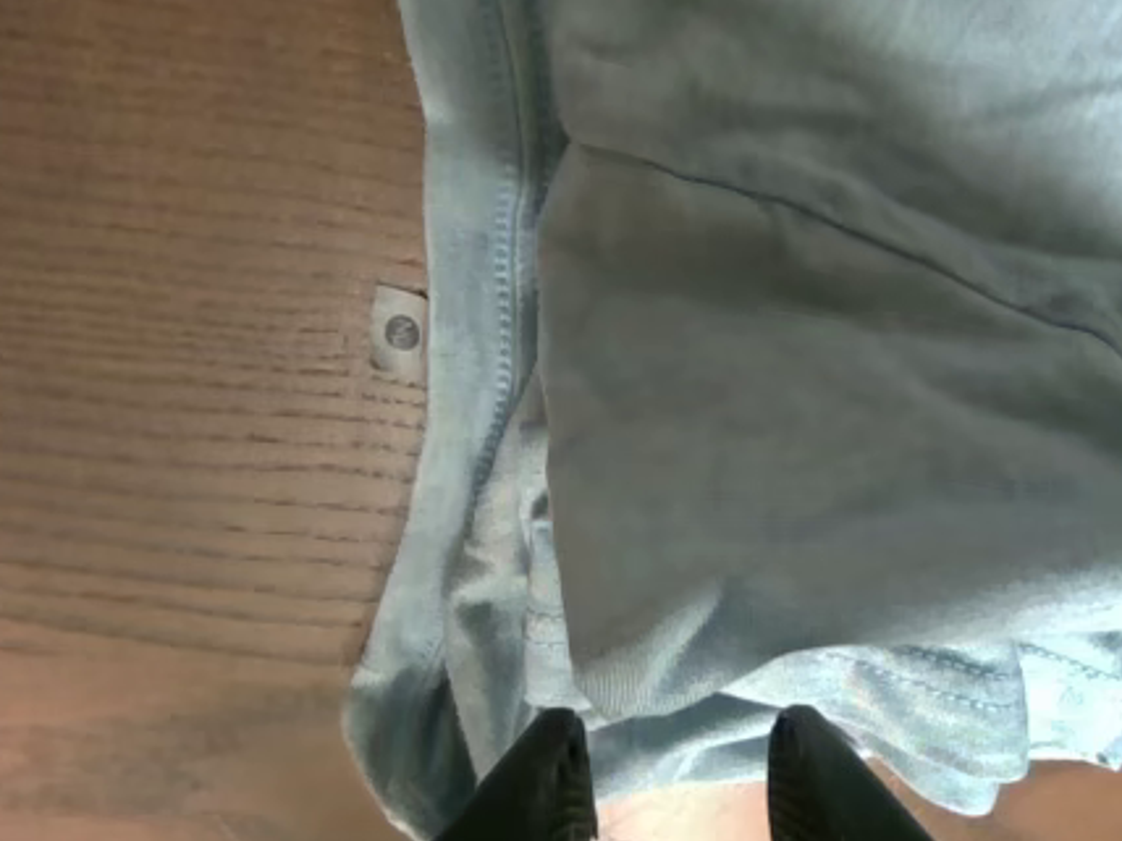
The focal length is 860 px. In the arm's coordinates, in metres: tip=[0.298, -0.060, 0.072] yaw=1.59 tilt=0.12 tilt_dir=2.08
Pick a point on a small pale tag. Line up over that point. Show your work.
Small pale tag: at (399, 326)
Going straight down, the gripper lands at: (640, 512)
Offset right in the picture ≈ -0.042 m
Offset up in the picture ≈ 0.028 m
Picture right, in the arm's axes = (cos(yaw), sin(yaw)) = (cos(1.59), sin(1.59)) = (-0.019, 1.000)
Picture up, in the arm's axes = (-sin(yaw), cos(yaw)) = (-1.000, -0.019)
Move = offset right × picture right + offset up × picture up = -0.042 × (-0.019, 1.000) + 0.028 × (-1.000, -0.019) = (-0.027, -0.043) m
New position = tip + move = (0.298, -0.060) + (-0.027, -0.043) = (0.271, -0.103) m
Length of the move = √((-0.027)² + (-0.043)²) = 0.051 m
Already lined up (within 0.02 m)? 0.051 ≥ 0.02, so no
